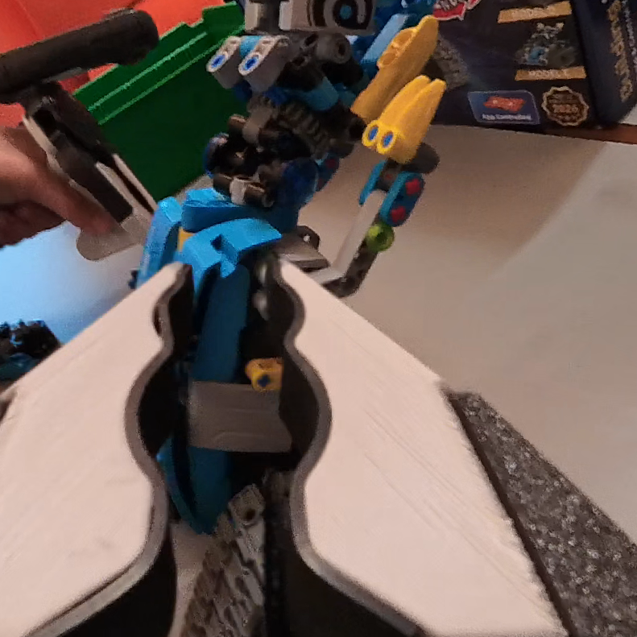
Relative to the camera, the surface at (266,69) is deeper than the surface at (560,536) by 10.5 centimetres.
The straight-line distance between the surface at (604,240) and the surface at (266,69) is 25.0 centimetres.
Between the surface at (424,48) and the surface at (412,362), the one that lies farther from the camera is the surface at (424,48).
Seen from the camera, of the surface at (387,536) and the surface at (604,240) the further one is the surface at (604,240).
